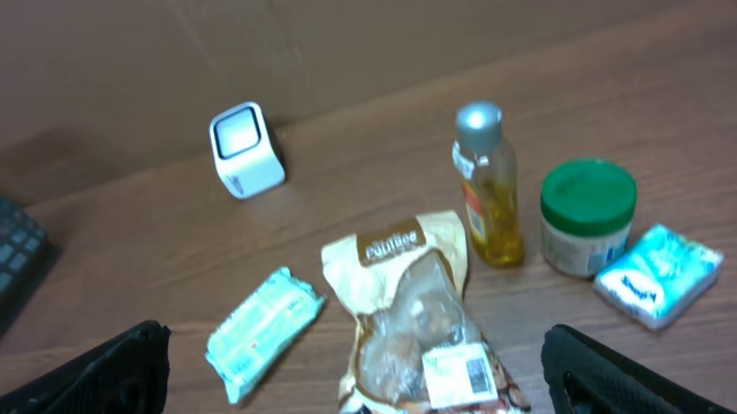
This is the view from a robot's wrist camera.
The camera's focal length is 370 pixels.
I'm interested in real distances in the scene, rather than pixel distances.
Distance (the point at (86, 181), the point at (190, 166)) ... 29.0 centimeters.
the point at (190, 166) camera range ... 70.9 centimeters.
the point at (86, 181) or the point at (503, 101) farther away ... The point at (86, 181).
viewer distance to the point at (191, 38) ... 57.6 centimeters.
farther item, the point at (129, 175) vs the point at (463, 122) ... The point at (129, 175).
